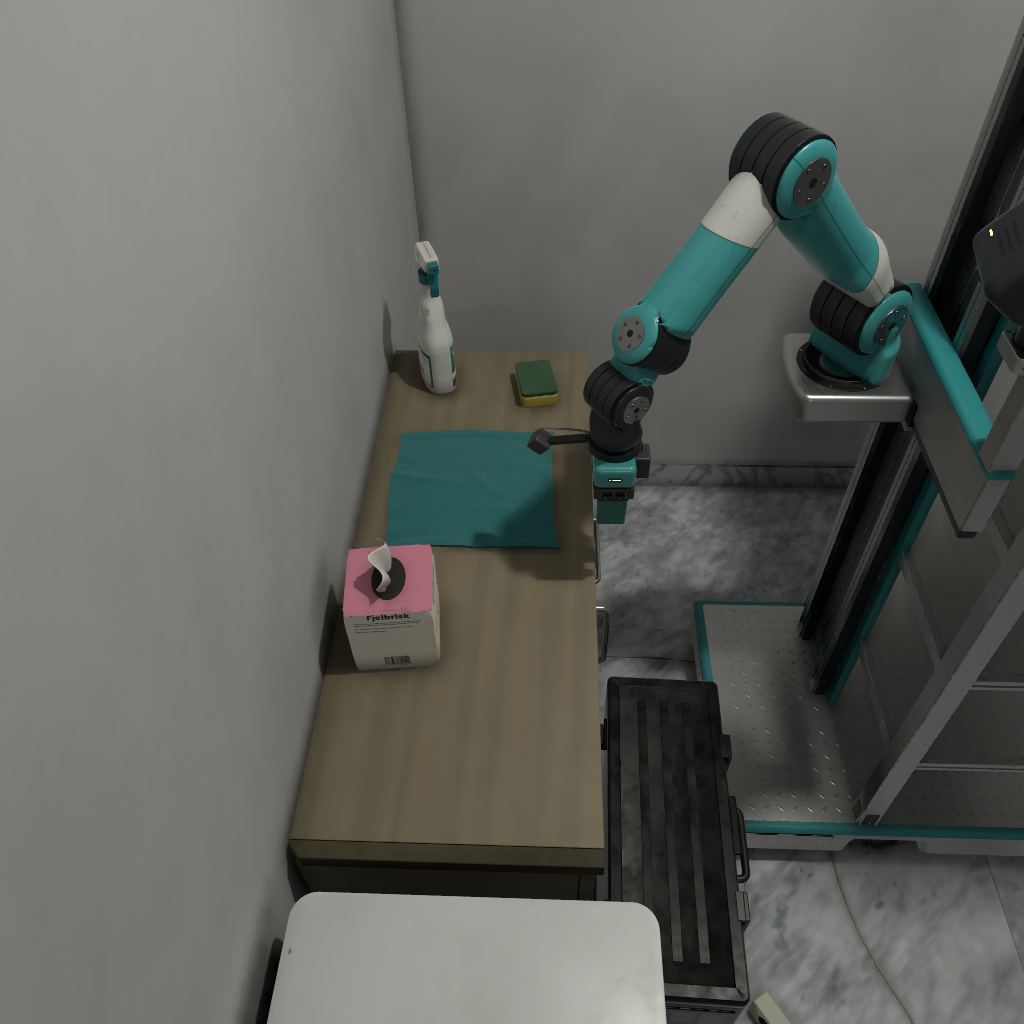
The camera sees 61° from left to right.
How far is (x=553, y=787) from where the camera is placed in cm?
105.1

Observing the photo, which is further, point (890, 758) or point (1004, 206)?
point (890, 758)

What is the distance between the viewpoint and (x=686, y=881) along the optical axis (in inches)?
53.56

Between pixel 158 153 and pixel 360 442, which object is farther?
pixel 360 442

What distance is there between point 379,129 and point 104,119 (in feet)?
3.284

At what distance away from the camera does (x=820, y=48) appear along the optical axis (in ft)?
5.380

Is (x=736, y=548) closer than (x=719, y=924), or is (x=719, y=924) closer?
(x=719, y=924)

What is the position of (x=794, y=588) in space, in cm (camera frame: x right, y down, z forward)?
(73.0, 19.8, 223.4)

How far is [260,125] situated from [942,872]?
1.801 meters

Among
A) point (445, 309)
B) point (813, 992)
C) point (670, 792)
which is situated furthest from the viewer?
point (445, 309)

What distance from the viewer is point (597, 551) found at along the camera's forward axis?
1681mm

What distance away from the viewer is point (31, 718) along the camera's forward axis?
51.0cm

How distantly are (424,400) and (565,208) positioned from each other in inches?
25.09

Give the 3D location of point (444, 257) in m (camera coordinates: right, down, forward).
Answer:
(-0.156, -0.588, 1.996)

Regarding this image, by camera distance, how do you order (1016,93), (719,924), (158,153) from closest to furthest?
(158,153), (1016,93), (719,924)

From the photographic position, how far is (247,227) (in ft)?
2.818

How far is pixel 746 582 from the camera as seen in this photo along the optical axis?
2251 millimetres

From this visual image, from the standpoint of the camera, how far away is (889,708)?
5.093ft

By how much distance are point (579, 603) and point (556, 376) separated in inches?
20.59

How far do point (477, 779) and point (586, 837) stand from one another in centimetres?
14.9

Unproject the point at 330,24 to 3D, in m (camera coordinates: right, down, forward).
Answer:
(-0.245, -0.657, 1.164)

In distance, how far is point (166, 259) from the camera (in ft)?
2.230

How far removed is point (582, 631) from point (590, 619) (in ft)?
0.078
